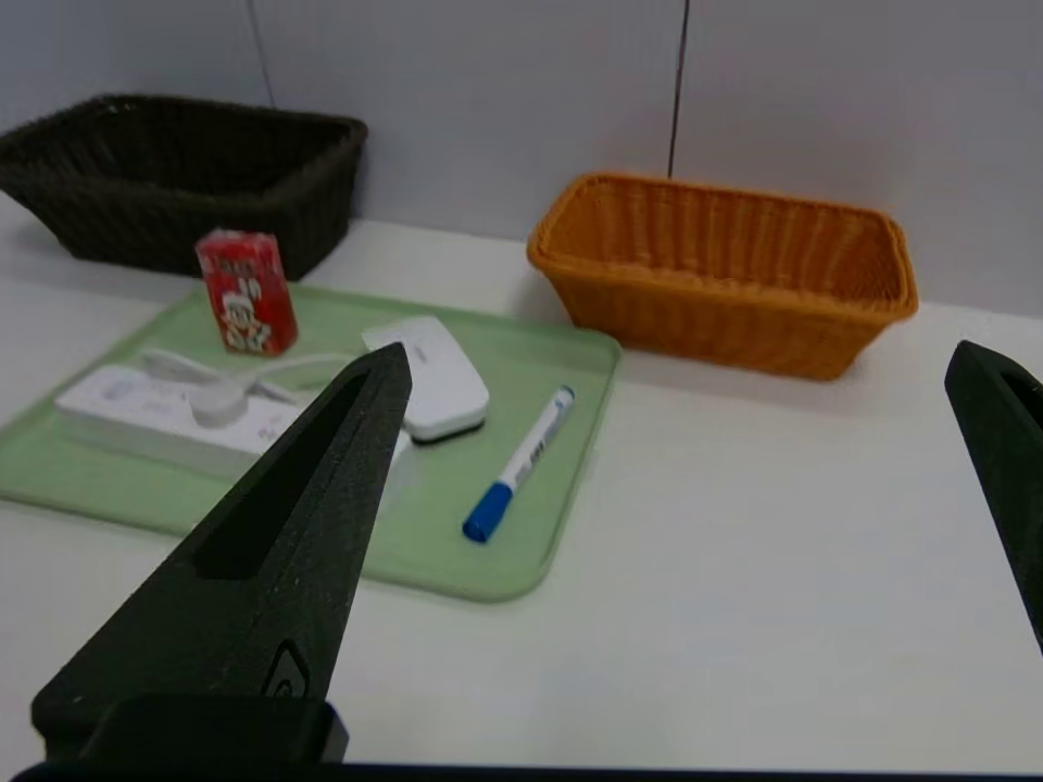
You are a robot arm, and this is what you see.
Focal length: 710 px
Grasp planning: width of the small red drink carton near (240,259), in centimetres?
5.5

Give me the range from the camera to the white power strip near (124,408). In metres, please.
0.440

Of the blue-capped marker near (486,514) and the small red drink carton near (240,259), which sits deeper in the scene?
small red drink carton

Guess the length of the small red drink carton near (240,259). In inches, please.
3.7

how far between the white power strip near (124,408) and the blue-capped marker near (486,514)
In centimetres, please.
24.3

